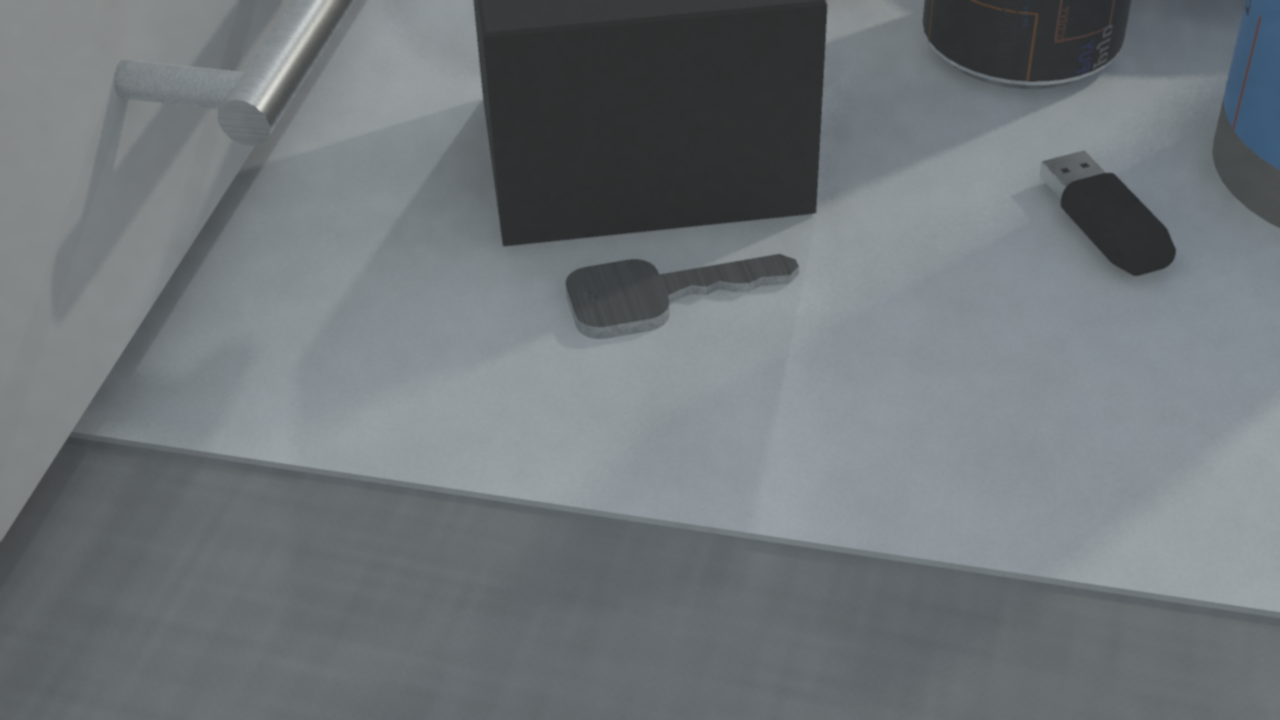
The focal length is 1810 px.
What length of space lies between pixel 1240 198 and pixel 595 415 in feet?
0.551

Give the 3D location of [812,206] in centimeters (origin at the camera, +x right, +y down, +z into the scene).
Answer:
(4.1, -3.7, 43.0)

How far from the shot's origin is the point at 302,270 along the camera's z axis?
42.1 centimetres

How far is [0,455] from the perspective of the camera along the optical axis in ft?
1.112

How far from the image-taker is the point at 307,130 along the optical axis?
46.3cm

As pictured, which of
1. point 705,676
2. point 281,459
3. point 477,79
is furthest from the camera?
point 477,79

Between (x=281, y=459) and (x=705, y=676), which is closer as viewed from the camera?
(x=705, y=676)

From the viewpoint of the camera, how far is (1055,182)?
1.415 feet

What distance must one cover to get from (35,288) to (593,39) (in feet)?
0.419

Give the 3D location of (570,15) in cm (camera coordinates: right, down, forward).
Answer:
(-1.5, -7.4, 39.1)

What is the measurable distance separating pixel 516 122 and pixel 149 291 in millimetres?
88

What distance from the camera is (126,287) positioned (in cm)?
38.0

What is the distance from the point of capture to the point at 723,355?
397mm

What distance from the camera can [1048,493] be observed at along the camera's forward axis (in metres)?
0.364

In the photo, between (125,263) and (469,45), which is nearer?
(125,263)

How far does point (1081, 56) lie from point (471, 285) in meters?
0.168

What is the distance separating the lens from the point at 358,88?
1.563 ft
